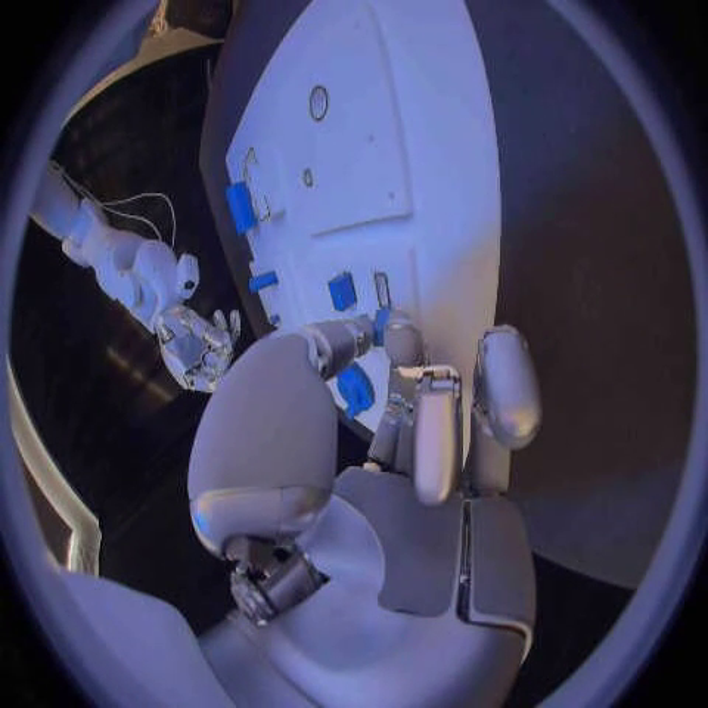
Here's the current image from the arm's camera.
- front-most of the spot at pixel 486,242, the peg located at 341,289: The spot at pixel 486,242.
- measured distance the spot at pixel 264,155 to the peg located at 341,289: 16.7 centimetres.
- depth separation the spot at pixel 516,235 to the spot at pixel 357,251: 7.6 centimetres.
